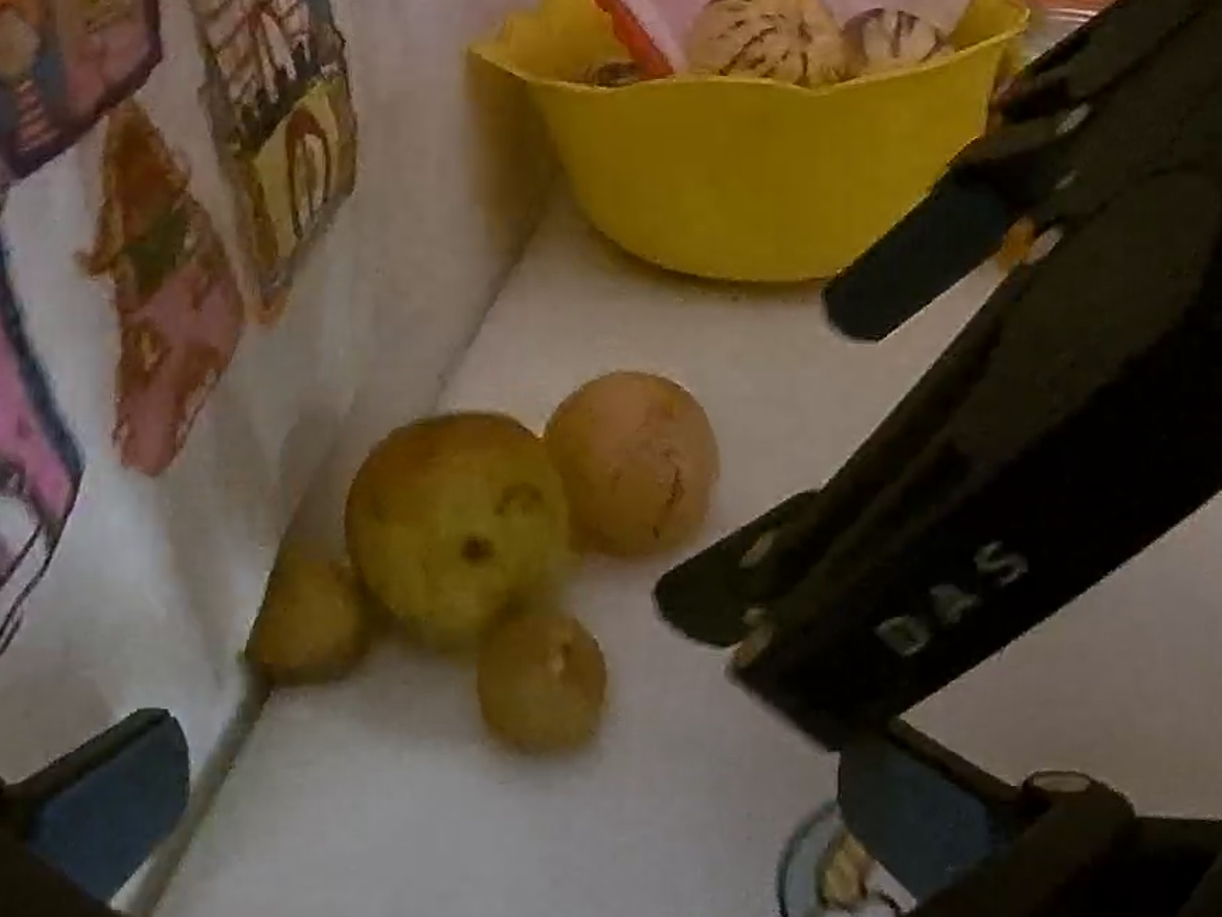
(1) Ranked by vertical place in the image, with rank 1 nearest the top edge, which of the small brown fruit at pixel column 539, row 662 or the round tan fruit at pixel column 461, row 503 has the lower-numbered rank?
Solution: The round tan fruit
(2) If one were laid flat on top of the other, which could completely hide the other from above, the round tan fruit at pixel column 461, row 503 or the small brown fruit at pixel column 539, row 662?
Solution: The round tan fruit
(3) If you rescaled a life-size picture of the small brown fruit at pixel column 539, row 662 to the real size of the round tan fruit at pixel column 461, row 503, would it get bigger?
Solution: Yes
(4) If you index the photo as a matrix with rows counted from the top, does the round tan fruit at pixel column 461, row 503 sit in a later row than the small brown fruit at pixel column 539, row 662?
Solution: No
